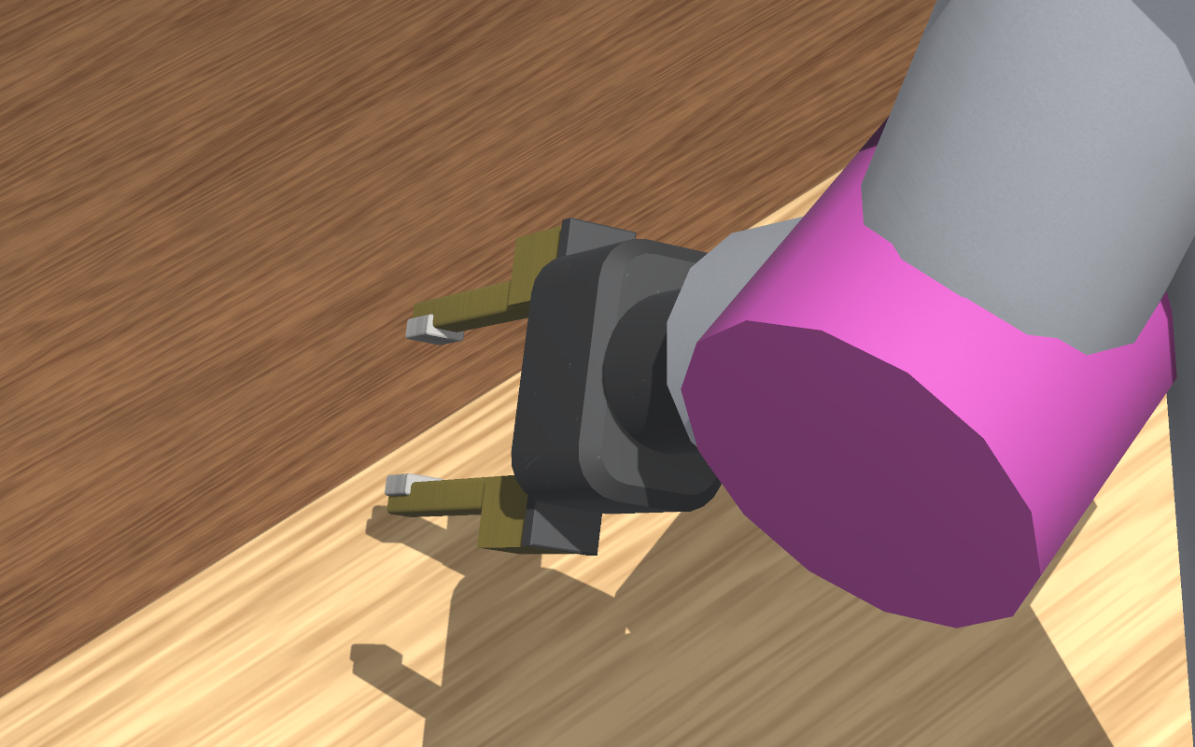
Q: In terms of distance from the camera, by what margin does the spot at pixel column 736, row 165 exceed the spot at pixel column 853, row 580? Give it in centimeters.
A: 152.4cm
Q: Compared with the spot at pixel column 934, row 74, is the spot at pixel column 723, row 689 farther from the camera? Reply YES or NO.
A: YES
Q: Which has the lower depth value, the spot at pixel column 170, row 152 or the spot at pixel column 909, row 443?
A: the spot at pixel column 909, row 443
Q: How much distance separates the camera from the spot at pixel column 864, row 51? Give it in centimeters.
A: 208.8cm
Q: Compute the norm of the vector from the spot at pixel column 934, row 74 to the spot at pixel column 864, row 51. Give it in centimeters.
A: 168.9cm
